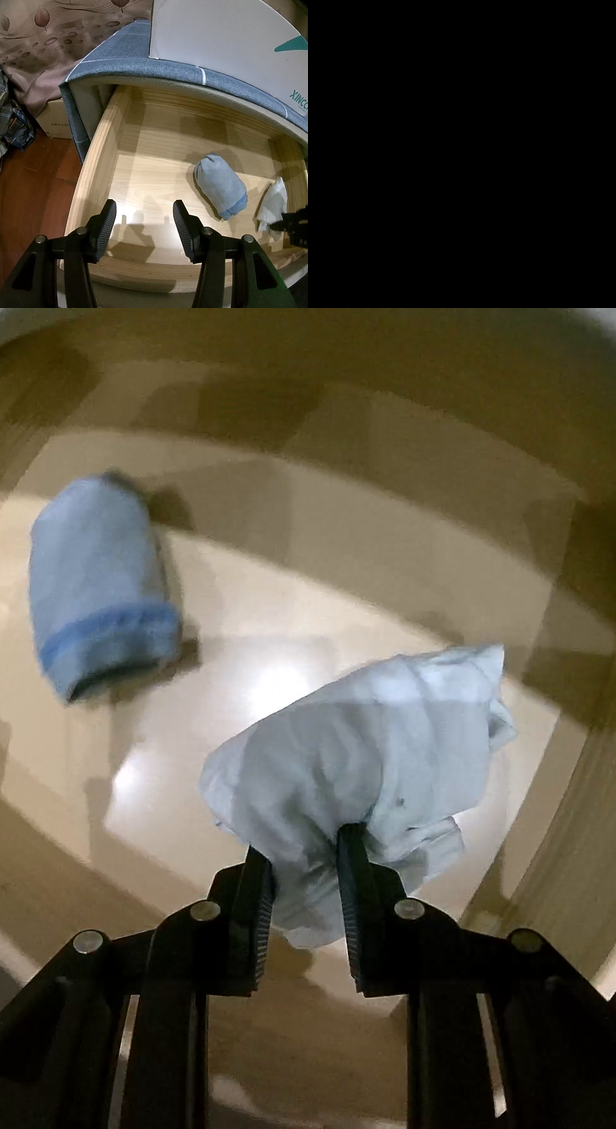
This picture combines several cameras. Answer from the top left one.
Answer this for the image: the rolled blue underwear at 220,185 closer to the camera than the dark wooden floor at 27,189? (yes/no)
Yes

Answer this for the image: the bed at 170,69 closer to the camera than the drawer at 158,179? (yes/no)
Yes

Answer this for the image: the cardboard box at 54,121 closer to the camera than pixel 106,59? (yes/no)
No

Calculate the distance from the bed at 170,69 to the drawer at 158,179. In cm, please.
14.7 centimetres

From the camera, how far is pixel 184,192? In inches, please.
8.0 inches

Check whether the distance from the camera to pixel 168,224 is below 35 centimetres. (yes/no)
Yes

